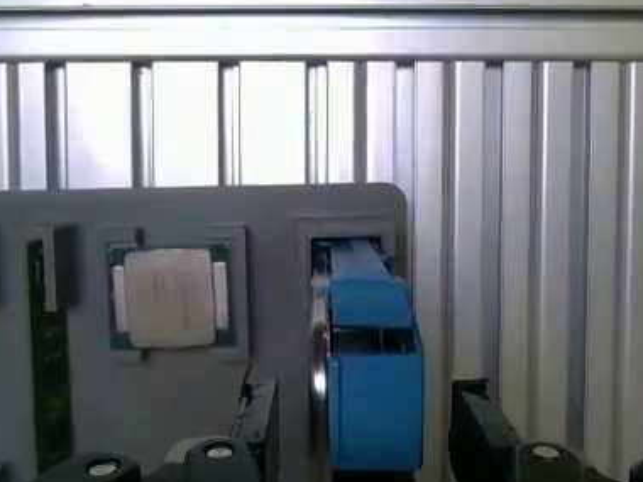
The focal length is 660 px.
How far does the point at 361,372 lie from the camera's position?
0.477ft

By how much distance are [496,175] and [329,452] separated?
18.6 cm

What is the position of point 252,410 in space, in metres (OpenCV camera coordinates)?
(-0.013, 0.032, 0.126)

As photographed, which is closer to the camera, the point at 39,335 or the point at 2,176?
the point at 39,335

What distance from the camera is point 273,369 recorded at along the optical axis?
11.74 inches

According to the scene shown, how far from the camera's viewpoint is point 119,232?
0.29m

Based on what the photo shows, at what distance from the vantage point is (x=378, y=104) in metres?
0.30

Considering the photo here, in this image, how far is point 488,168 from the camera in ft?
0.98

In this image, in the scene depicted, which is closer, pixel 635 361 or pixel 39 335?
pixel 39 335

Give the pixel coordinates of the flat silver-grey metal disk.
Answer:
(320, 381)

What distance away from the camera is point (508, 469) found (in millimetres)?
105

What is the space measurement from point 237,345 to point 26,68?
15.7 cm

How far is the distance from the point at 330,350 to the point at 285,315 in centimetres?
14.8

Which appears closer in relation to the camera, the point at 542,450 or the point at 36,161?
the point at 542,450

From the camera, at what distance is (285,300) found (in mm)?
295

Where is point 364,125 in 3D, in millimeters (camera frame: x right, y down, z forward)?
(19, -52, 297)

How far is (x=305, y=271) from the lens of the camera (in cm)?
29.0

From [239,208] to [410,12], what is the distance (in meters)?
0.12
